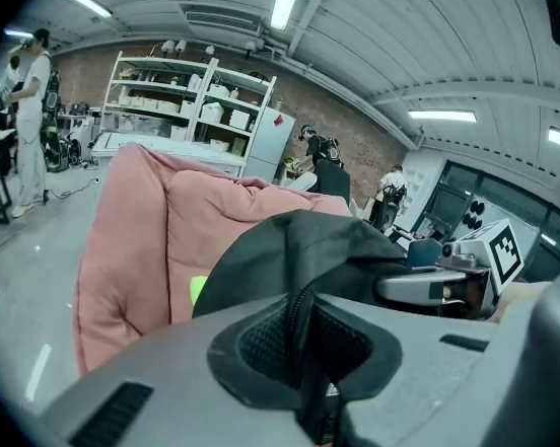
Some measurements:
What depth does the camera see point column 415, row 169 at in metres? Roughly is fine. Reply in plain English. -> It's about 3.0 m away.
At which pixel can you see a pink backrest, and how far away, in metres? -> column 155, row 234, 0.3 m
